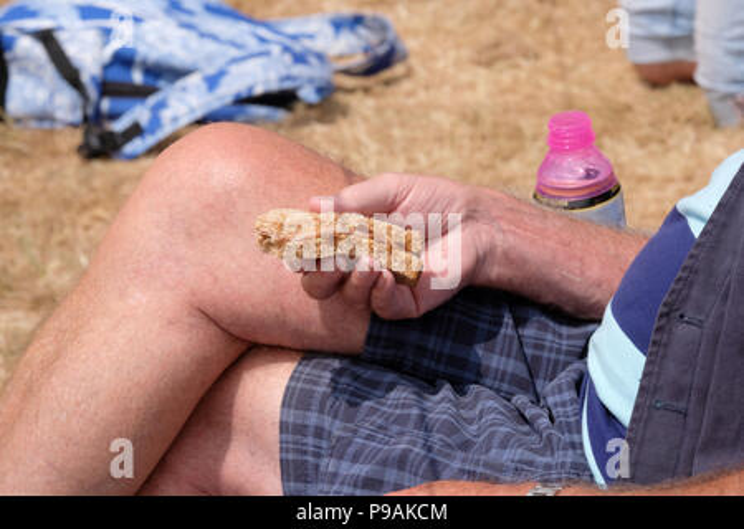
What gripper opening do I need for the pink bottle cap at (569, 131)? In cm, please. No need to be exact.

It measures about 4 centimeters.

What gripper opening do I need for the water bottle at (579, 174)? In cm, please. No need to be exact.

It measures about 7 centimeters.

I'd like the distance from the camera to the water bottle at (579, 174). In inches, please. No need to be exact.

It's about 45 inches away.

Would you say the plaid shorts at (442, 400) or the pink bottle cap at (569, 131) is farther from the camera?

The more distant is the pink bottle cap.

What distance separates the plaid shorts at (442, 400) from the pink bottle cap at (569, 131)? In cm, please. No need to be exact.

About 32 centimeters.

